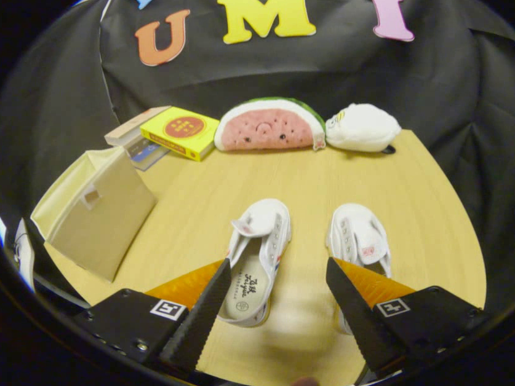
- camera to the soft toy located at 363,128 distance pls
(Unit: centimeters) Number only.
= 44.4
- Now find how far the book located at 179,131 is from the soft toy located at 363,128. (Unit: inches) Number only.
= 20.7
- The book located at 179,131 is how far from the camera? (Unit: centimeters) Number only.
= 53.9
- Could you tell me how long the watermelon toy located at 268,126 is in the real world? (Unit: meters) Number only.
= 0.277
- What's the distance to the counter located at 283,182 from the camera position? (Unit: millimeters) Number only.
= 433
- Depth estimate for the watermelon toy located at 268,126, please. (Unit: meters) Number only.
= 0.486
